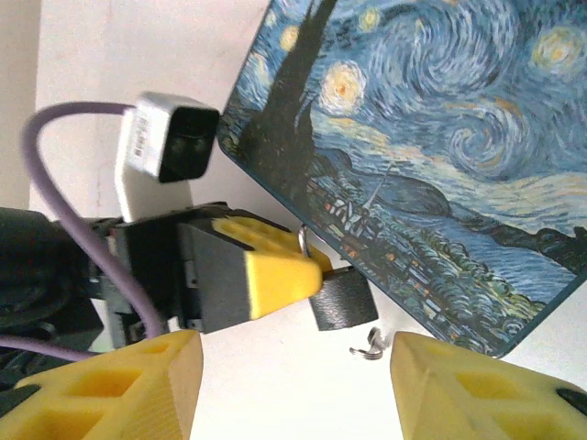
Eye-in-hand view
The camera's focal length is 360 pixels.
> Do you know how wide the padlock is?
1.2 inches.
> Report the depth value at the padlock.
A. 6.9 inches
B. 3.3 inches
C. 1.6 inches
A
